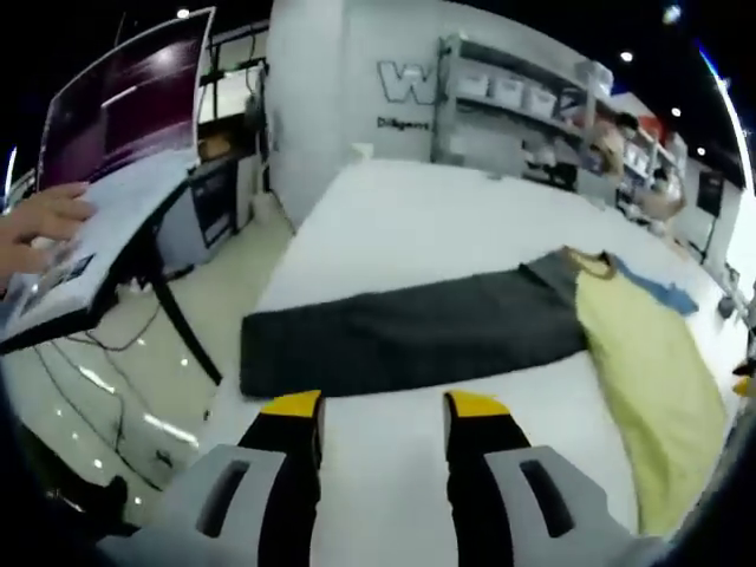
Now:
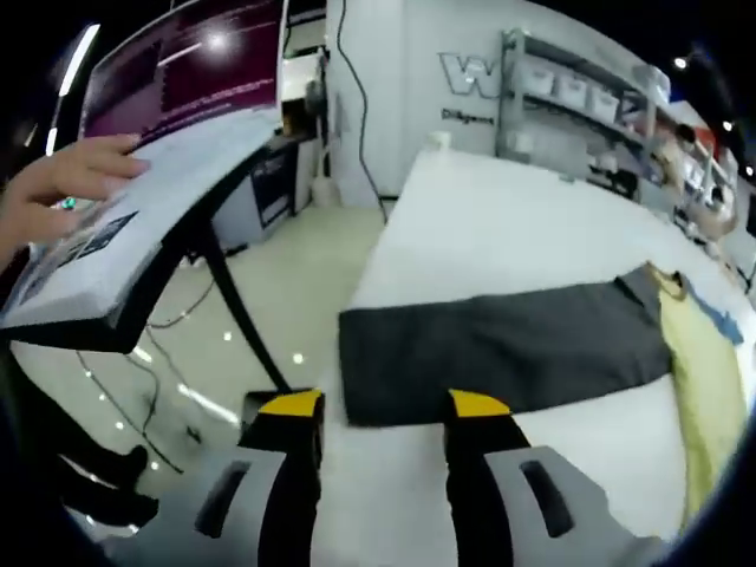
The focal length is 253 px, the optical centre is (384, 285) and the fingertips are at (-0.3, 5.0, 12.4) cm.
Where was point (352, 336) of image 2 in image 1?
[251, 337]
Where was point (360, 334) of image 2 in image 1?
[258, 335]
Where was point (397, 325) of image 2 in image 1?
[290, 324]
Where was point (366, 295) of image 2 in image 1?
[270, 300]
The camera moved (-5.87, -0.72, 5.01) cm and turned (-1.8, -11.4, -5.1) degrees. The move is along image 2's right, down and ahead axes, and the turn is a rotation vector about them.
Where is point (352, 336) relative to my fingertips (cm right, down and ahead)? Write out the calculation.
Match in image 1: (251, 337)
Lens distortion: too large to triangulate
Depth: about 17.7 cm
Right of the camera = (x - centre x) * depth / focal length = (352 - 384) * 17.7 / 253 = -2.2 cm
Down from the camera = (y - centre y) * depth / focal length = (336 - 285) * 17.7 / 253 = 3.6 cm
From the fingertips = (right, down, depth) - fingertips = (-2.2, 3.6, 17.7) - (-0.3, 5.0, 12.4) = (-1.9, -1.4, 5.3) cm
Between the fingers? no
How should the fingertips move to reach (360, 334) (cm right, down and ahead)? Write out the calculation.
Match in image 1: (258, 335)
Lens distortion: too large to triangulate
Depth: about 17.9 cm
Right of the camera = (x - centre x) * depth / focal length = (360 - 384) * 17.9 / 253 = -1.7 cm
Down from the camera = (y - centre y) * depth / focal length = (334 - 285) * 17.9 / 253 = 3.5 cm
From the fingertips = (right, down, depth) - fingertips = (-1.7, 3.5, 17.9) - (-0.3, 5.0, 12.4) = (-1.4, -1.5, 5.5) cm
Between the fingers? no
